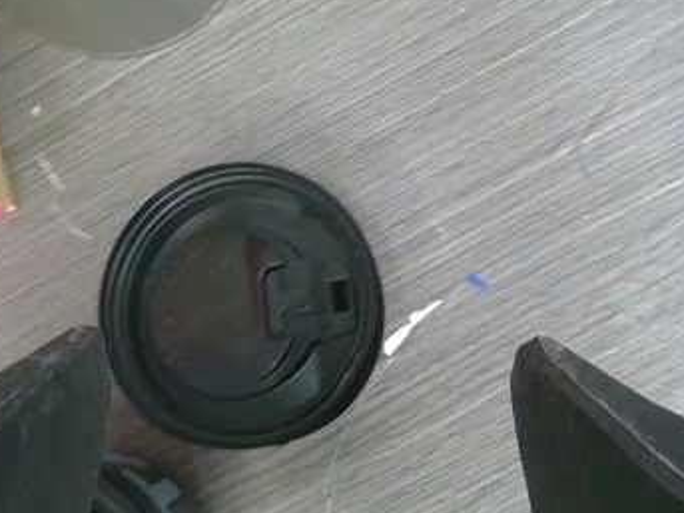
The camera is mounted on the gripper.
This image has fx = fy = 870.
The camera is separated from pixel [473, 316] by 30.9cm.
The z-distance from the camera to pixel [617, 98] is 30.9cm.
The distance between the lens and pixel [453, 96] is 31.5cm.
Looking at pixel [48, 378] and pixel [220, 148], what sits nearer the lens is pixel [48, 378].
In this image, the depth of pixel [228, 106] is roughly 32.2cm.
